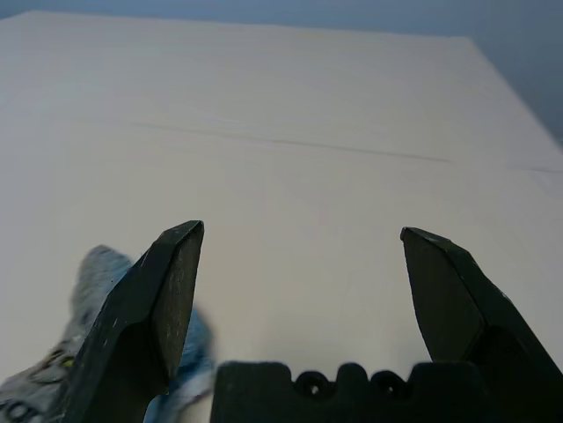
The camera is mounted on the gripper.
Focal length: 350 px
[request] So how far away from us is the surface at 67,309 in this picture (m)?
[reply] 0.219 meters
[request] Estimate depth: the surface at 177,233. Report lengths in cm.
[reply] 9.7 centimeters
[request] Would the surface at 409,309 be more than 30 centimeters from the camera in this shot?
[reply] no
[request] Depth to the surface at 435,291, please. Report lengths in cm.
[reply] 10.2 centimeters
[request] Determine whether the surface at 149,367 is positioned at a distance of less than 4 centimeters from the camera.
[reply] no
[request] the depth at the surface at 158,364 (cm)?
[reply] 7.7 centimeters
